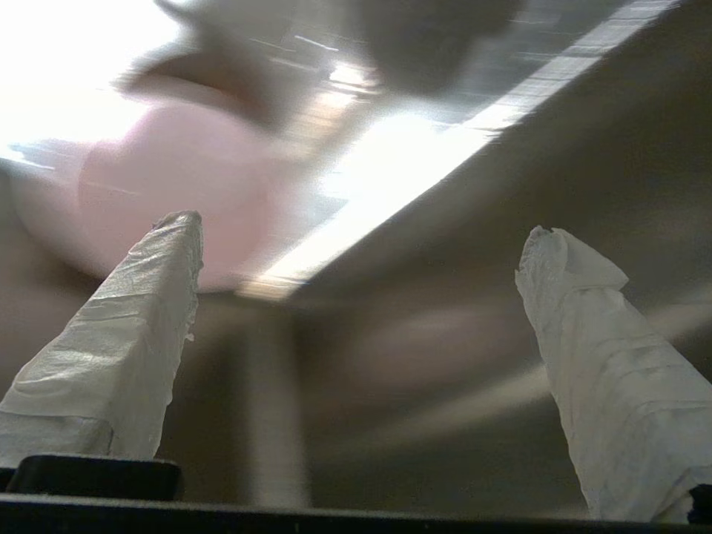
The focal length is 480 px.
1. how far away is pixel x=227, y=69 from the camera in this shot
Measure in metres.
0.242m.
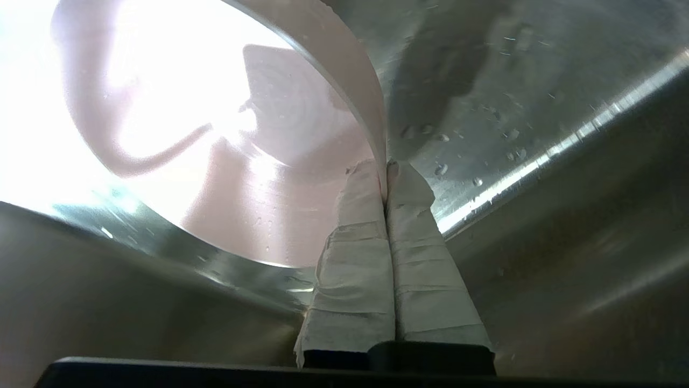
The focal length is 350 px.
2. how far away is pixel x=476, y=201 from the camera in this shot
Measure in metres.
0.276m.
